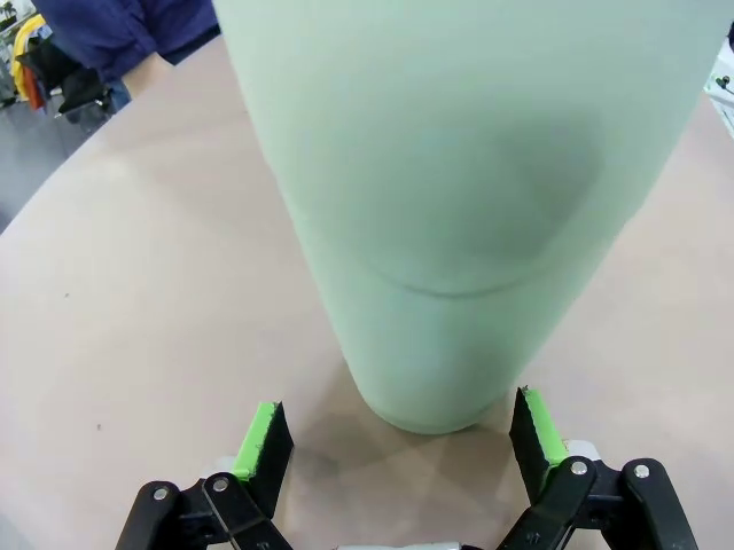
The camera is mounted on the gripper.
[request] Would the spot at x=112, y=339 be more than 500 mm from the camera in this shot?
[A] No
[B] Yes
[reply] [A] No
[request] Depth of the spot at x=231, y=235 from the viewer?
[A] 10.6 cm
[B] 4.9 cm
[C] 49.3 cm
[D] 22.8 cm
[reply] [D] 22.8 cm
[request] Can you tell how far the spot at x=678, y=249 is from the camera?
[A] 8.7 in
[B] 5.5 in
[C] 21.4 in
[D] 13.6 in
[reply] [A] 8.7 in
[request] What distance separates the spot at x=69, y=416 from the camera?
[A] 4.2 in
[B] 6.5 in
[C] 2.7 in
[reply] [B] 6.5 in
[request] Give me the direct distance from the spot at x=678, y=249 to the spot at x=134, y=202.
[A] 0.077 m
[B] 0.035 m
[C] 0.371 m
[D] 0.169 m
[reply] [C] 0.371 m
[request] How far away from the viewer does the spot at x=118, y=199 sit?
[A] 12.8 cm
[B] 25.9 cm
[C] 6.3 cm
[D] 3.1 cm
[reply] [B] 25.9 cm
